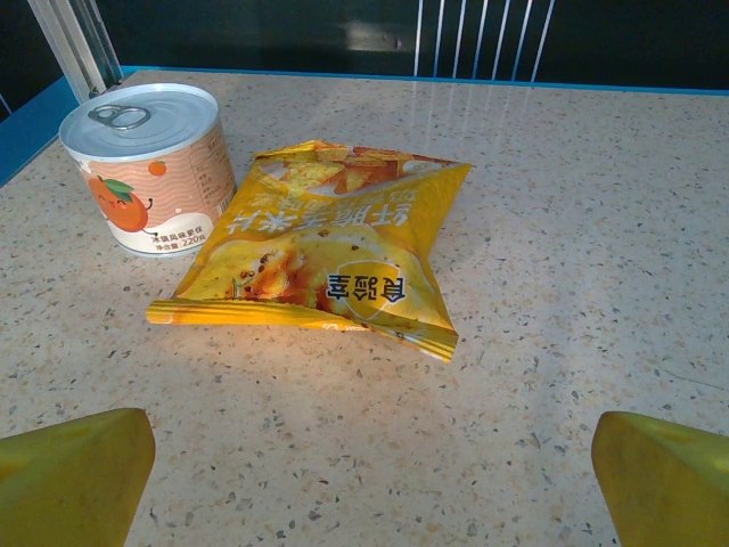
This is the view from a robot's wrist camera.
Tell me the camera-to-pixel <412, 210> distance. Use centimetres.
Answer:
19.5 centimetres
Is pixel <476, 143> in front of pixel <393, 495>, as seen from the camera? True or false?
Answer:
False
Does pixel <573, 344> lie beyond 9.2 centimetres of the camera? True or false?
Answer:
True
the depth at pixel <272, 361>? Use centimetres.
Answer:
19.5 centimetres
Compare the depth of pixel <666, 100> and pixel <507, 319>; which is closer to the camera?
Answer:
Pixel <507, 319>
